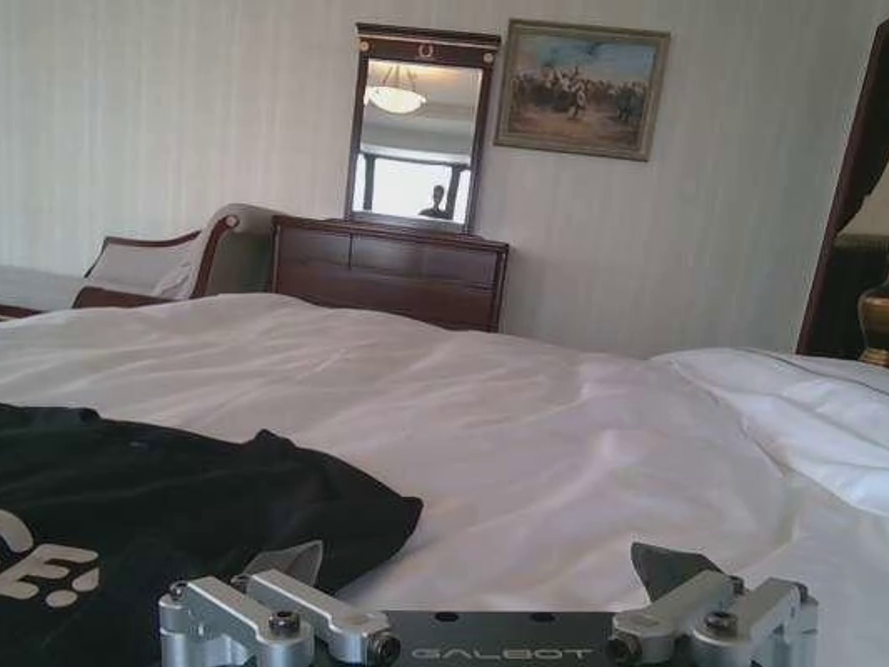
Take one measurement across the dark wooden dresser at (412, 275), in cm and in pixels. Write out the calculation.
Real span ≈ 112.6 cm
Edges: (276, 259), (502, 287)
Span in pixels = √((502 − 276)² + (287 − 259)²) = 228 px
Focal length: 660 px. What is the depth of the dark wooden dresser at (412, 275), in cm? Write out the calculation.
Distance = focal length × real span / span in pixels = 660 × 112.6 / 228 = 325.9 cm
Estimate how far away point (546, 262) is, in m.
3.547
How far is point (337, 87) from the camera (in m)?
3.488
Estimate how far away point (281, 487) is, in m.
0.486
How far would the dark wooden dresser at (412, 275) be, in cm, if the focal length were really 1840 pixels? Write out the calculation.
Distance = focal length × real span / span in pixels = 1840 × 112.6 / 228 = 908.7 cm
